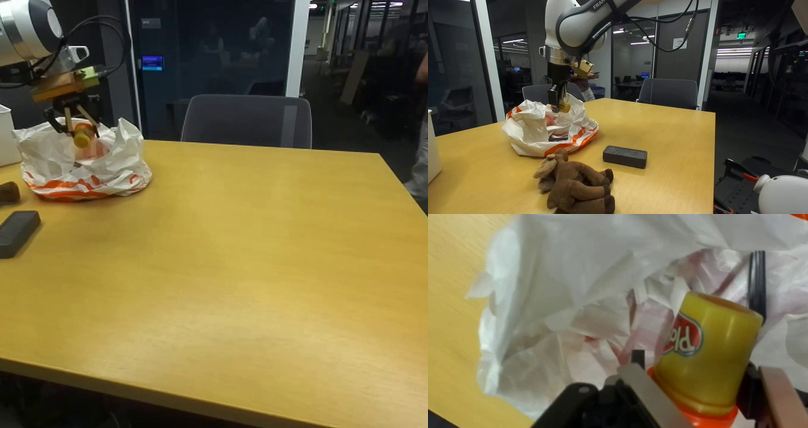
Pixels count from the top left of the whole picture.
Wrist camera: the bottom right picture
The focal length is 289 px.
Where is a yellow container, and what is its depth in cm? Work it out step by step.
Pixel: (713, 348)
Edge pixels: (664, 348), (743, 374)
Apparent size = sqrt((743 - 664)**2 + (374 - 348)**2) = 83 px
Actual size ~ 4.0 cm
Distance = focal length * actual size / apparent size = 289 * 4.0 / 83 = 13.9 cm
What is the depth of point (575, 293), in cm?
15.9
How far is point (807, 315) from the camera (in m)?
0.244
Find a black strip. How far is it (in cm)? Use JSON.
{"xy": [757, 285], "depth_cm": 23.8}
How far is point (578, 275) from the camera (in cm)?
15.6
